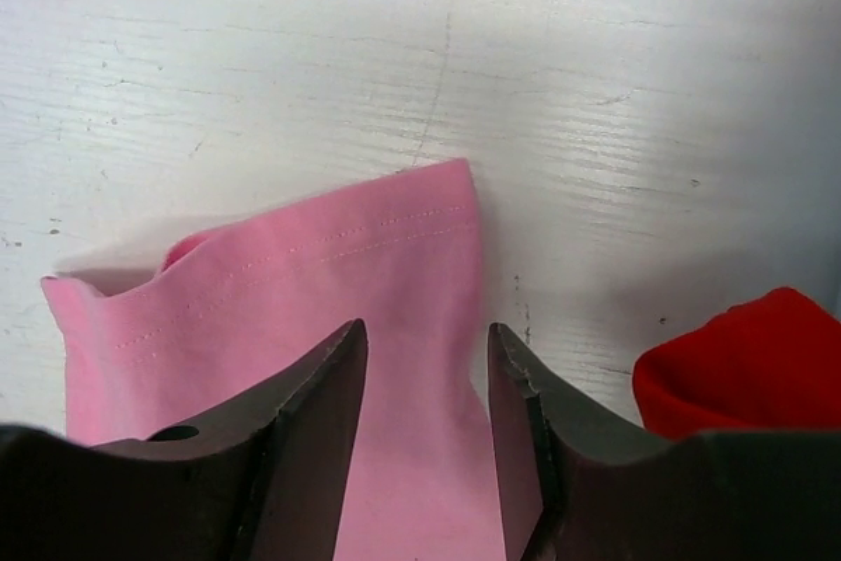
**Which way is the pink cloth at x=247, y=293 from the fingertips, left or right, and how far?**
63 millimeters left

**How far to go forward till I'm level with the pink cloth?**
31 millimeters

